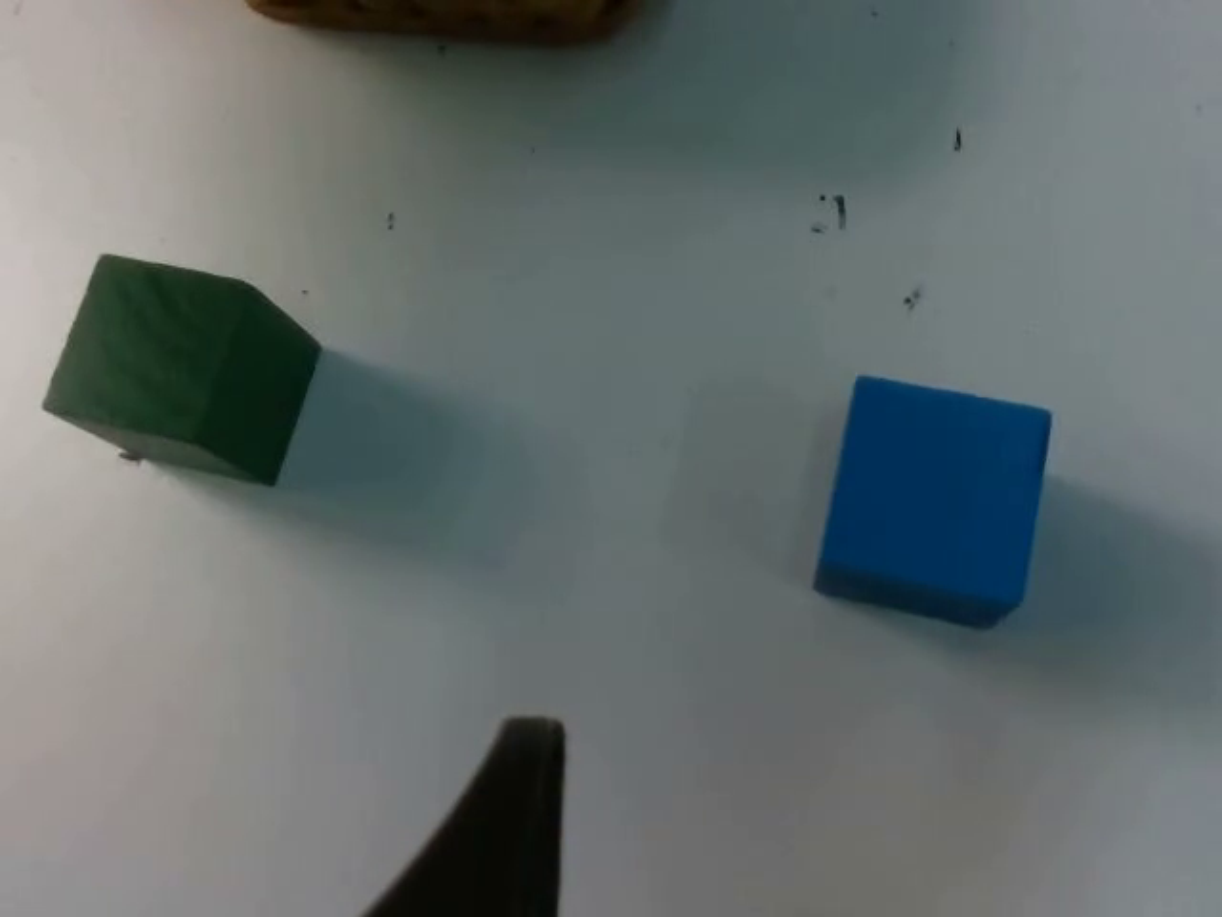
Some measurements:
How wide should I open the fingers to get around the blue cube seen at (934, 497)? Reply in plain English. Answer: Approximately 48 millimeters.
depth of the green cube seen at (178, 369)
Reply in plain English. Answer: Its depth is about 328 millimeters.
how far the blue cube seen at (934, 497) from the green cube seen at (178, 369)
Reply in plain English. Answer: Approximately 208 millimeters.
